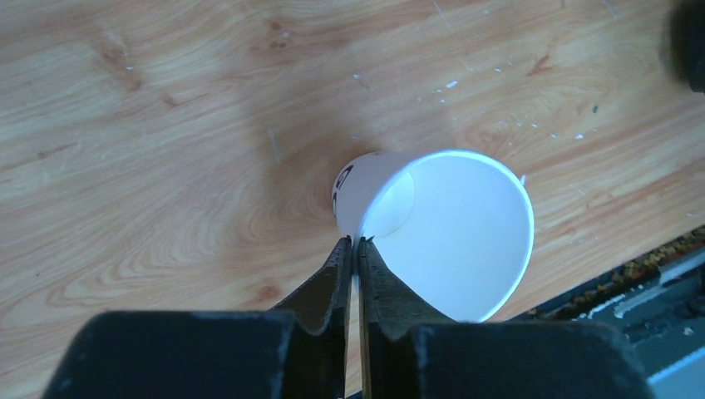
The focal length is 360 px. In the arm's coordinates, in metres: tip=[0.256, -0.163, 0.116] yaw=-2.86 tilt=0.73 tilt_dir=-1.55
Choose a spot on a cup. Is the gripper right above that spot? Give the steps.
Cup: at (439, 204)
Spot straight below the gripper: (320, 199)
Offset right in the image ≈ 0.062 m
Offset up in the image ≈ 0.006 m
Image right, in the arm's axes = (cos(yaw), sin(yaw)) = (cos(-2.86), sin(-2.86)) = (-0.961, -0.278)
Image up, in the arm's axes = (-sin(yaw), cos(yaw)) = (0.278, -0.961)
Move = offset right × image right + offset up × image up = 0.062 × (-0.961, -0.278) + 0.006 × (0.278, -0.961) = (-0.058, -0.023) m
Target = tip + move = (0.256, -0.163) + (-0.058, -0.023) = (0.198, -0.186) m
Distance to move = √((-0.058)² + (-0.023)²) = 0.062 m
Lined up (within 0.02 m)? 0.062 ≥ 0.02, so no
